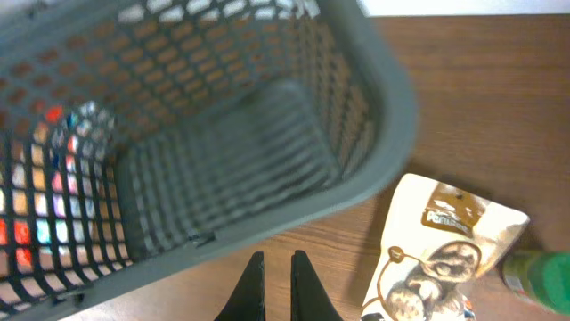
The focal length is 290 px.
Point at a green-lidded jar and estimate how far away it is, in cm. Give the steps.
Location: (535, 270)
Opposite edges: (536, 251), (536, 302)
Apparent span = 302 − 251 = 51 px
True span ≈ 5.6 cm
Distance = focal length × true span ÷ apparent span = 290 × 5.6 ÷ 51 = 31.8 cm
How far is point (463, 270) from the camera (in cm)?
36.5
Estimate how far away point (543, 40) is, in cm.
46.0
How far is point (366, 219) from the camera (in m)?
0.437
